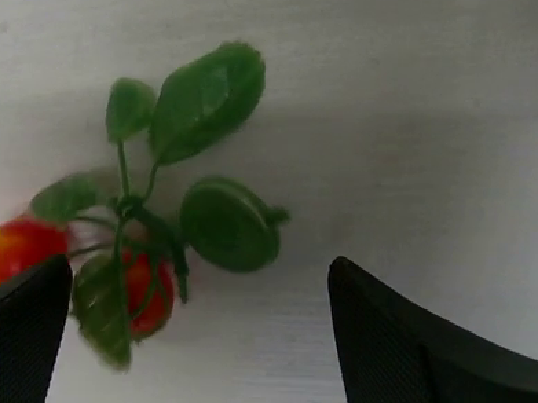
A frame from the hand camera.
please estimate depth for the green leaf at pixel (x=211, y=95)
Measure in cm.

I'd say 12.2 cm.

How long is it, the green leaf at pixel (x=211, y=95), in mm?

My estimate is 33 mm.

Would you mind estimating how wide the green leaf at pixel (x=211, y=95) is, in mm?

Roughly 19 mm.

